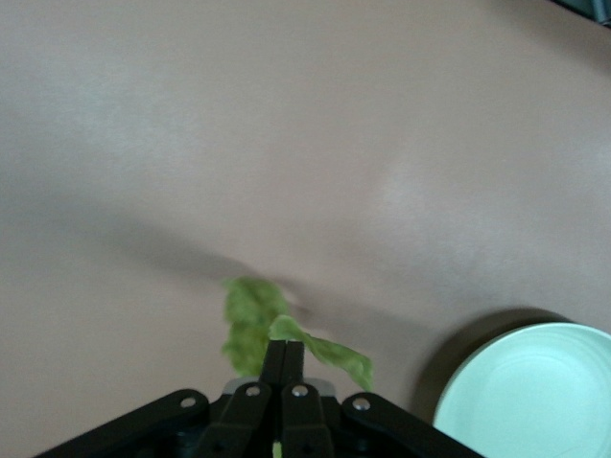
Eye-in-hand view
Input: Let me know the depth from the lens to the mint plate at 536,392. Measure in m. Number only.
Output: 0.32
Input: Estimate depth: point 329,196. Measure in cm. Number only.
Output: 30
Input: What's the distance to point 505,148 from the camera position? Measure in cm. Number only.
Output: 30
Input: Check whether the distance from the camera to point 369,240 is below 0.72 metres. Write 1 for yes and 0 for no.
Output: 1
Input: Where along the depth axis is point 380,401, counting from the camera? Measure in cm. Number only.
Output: 11
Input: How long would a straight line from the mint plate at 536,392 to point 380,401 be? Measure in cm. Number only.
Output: 29
